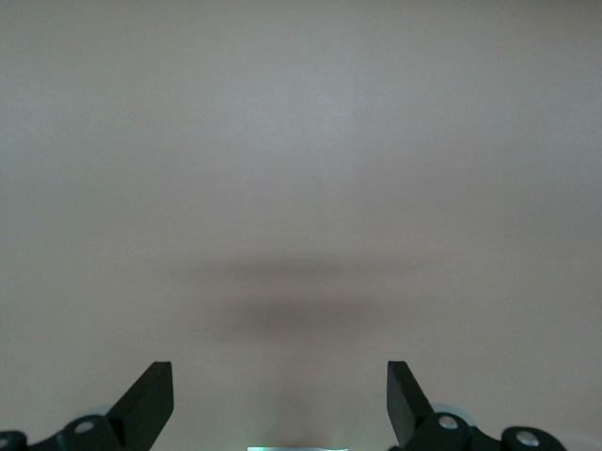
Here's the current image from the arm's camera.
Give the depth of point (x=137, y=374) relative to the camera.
67.7 centimeters

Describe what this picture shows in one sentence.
Two dark gripper fingers reach in from the bottom corners in front of a plain, pale greyish-beige surface with soft shadows on it.

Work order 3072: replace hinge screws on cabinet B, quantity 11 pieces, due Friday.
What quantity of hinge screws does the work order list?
11 pieces

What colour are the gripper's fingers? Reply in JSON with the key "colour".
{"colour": "black"}

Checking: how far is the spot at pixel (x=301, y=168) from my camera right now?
61.5 centimeters

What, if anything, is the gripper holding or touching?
The gripper isn't holding anything; its fingers are apart with nothing between them.

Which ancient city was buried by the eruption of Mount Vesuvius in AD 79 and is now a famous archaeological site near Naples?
The city was Pompeii.

